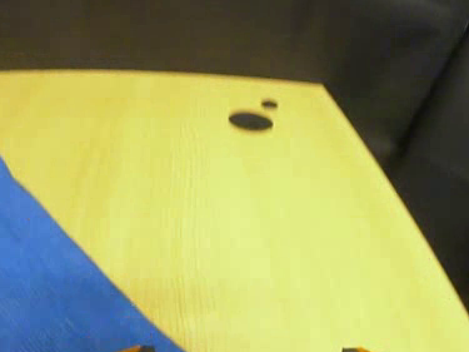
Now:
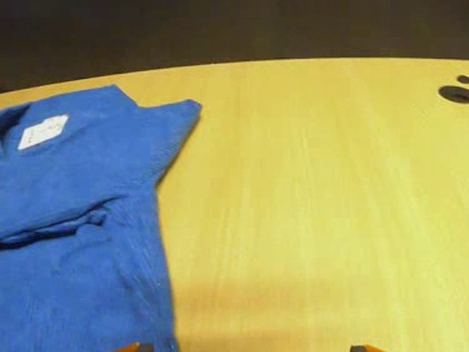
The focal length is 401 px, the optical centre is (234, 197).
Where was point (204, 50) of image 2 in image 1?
[5, 57]
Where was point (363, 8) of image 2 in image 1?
[166, 19]
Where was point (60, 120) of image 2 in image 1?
out of view
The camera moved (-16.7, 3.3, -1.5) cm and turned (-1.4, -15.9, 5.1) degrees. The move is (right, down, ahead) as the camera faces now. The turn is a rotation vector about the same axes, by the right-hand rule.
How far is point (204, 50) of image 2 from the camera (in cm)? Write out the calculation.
Match in image 1: (5, 57)
Lens distortion: too large to triangulate
Depth by eye ~ 58.0 cm
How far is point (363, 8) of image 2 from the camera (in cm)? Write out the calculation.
Match in image 1: (166, 19)
Lens distortion: too large to triangulate
Depth by eye ~ 50.2 cm
